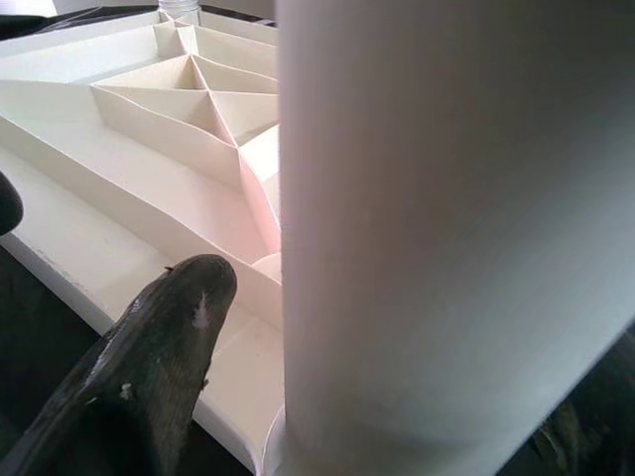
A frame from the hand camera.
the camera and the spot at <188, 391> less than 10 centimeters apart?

Yes.

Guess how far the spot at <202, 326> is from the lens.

7.4 centimeters.

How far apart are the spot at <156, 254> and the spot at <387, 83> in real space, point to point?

15.2 centimeters.

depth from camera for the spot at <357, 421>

6.1 centimeters.

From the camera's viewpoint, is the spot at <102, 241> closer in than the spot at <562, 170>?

No.

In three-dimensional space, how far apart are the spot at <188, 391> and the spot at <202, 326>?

1.3 centimeters.

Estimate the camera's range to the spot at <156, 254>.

17.0 centimeters.

